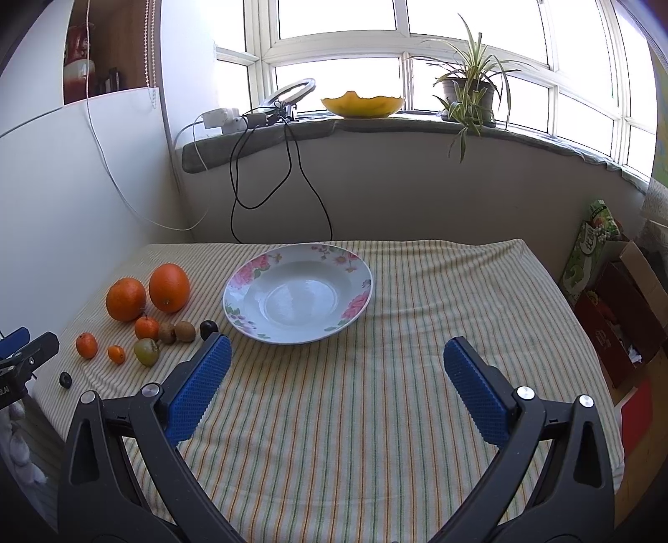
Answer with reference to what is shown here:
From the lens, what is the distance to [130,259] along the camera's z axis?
0.444m

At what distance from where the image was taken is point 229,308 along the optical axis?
266 millimetres

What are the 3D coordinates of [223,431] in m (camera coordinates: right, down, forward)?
(-0.096, 0.144, 0.171)

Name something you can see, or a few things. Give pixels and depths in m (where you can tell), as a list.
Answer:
- green packet (593,247)
- potted plant (470,96): 0.359 m
- floral plate (297,299): 0.309 m
- yellow dish (362,105): 0.452 m

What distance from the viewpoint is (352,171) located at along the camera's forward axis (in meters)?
0.535

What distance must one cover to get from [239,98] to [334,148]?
810 mm

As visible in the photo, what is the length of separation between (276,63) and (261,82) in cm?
13.4

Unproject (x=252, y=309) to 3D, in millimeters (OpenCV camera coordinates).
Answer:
(-96, 53, 287)

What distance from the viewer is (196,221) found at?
0.656 metres

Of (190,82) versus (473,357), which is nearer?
(473,357)

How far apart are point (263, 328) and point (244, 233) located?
458mm

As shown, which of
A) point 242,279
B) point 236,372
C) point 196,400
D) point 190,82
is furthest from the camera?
point 190,82

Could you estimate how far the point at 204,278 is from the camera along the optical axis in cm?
36.7

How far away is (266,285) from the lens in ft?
1.074

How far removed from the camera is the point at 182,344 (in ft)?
0.843

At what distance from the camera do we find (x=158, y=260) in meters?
0.429

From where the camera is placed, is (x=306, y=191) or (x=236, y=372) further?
(x=306, y=191)

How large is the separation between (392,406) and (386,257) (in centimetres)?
23.0
